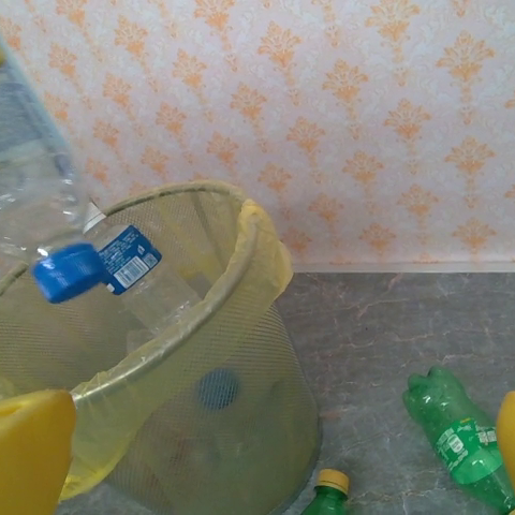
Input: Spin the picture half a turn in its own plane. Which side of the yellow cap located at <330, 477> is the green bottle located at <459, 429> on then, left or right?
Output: Left
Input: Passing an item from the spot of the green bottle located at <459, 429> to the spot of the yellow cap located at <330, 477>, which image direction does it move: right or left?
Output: Left
